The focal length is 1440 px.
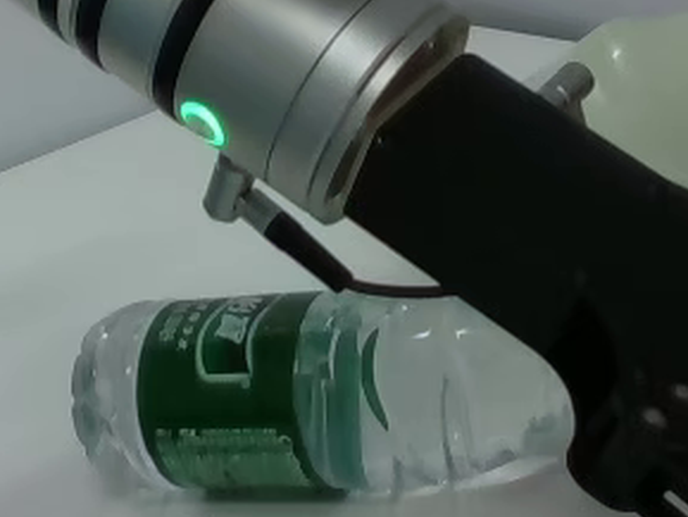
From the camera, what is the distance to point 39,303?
2.102 ft

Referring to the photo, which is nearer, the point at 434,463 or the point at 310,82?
the point at 310,82

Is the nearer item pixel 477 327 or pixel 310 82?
pixel 310 82

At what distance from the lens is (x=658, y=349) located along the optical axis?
283mm

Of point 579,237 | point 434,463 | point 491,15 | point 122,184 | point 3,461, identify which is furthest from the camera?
point 491,15

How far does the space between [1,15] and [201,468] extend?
0.493 meters

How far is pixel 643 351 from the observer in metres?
0.284

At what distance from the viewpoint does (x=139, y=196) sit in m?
0.750

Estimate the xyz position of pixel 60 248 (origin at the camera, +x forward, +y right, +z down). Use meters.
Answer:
(0.701, -0.139, -0.005)

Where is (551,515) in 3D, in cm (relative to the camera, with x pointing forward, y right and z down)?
(40.1, 5.6, 7.0)

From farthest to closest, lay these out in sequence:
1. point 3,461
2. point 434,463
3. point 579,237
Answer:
1. point 3,461
2. point 434,463
3. point 579,237

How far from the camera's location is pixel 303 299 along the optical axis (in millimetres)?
427

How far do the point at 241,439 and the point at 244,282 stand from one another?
7.66 inches

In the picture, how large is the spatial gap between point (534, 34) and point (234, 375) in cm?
46.5

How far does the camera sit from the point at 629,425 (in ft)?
0.930

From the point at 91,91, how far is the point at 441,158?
2.016 feet

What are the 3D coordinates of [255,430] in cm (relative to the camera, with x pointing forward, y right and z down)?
(41.2, -2.5, 4.9)

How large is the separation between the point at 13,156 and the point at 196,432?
1.608 ft

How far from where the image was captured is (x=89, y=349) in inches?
17.75

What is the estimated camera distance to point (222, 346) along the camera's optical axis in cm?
42.1

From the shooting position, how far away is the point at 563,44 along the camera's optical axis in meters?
0.798

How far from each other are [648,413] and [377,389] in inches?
5.19

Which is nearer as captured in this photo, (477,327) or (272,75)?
(272,75)
